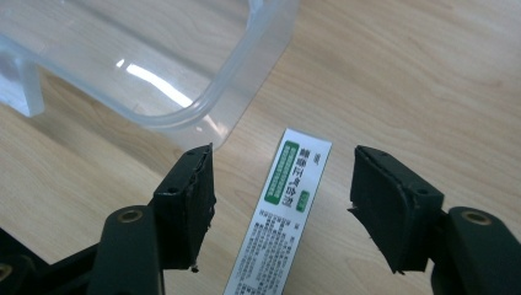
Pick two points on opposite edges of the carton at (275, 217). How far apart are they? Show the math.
Real size: about 2.7 cm
Opposite edges: (255, 210), (303, 228)
Apparent size = sqrt((303 - 255)^2 + (228 - 210)^2) = 51 px
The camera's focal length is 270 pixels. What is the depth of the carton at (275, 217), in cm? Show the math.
Depth = focal length * real size / apparent size = 270 * 2.7 / 51 = 14.3 cm
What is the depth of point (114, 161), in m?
0.245
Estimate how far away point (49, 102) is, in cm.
26.1
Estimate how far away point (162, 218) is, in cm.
7.0
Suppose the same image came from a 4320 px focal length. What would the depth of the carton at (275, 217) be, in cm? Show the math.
Depth = focal length * real size / apparent size = 4320 * 2.7 / 51 = 228.7 cm
